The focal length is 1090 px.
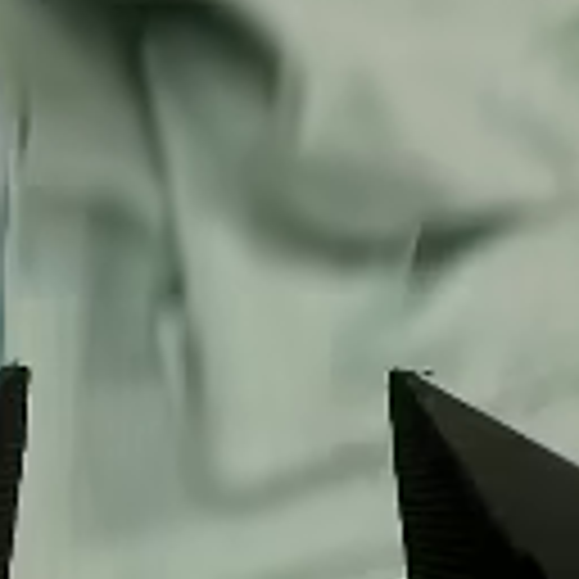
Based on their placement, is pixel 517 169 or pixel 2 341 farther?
pixel 517 169

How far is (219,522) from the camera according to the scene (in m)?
0.297

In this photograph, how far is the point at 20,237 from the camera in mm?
256

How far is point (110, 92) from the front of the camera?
268 mm

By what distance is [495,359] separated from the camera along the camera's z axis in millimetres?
358

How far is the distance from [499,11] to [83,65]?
149 millimetres

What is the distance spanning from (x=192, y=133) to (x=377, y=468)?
117 millimetres

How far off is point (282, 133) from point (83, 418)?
0.311ft

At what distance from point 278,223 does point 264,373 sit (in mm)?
41

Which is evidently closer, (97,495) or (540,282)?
(97,495)

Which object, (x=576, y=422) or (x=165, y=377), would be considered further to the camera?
(x=576, y=422)

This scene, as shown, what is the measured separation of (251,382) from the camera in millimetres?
298

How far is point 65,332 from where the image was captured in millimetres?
265

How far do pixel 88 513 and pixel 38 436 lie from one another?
0.080 ft

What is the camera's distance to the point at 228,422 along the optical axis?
0.295m

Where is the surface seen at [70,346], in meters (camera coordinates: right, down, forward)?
(-0.054, 0.014, 0.266)

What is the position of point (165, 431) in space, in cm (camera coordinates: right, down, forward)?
(-3.2, 3.7, 28.3)

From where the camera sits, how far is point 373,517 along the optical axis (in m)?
0.331

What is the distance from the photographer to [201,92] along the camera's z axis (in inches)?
11.15

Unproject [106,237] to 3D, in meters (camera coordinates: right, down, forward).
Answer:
(-0.046, -0.013, 0.269)

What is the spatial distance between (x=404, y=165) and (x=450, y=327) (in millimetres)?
54
